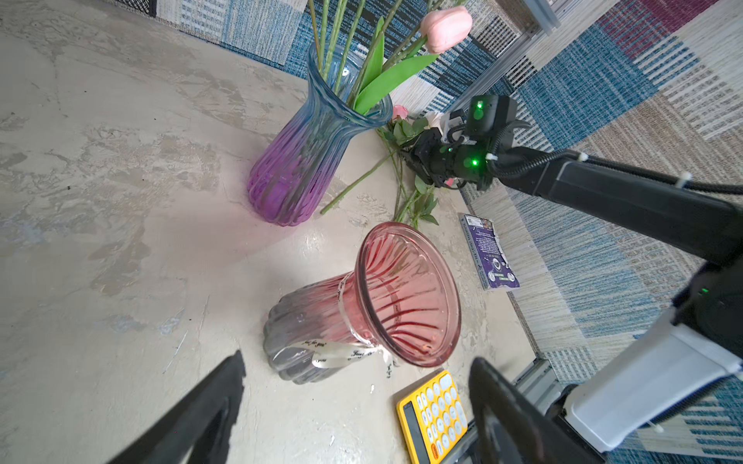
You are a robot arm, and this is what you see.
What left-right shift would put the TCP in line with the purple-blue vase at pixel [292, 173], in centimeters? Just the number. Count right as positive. -7.5
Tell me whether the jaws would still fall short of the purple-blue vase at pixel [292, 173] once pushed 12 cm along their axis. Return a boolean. true
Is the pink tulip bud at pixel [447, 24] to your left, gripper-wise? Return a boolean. false
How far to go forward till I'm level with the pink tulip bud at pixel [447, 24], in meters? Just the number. 0.228
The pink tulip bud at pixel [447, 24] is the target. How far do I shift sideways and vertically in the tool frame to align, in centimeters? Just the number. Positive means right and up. 8.7, 13.4
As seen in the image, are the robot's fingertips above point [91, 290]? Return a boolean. false
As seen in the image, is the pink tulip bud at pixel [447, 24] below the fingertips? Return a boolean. false
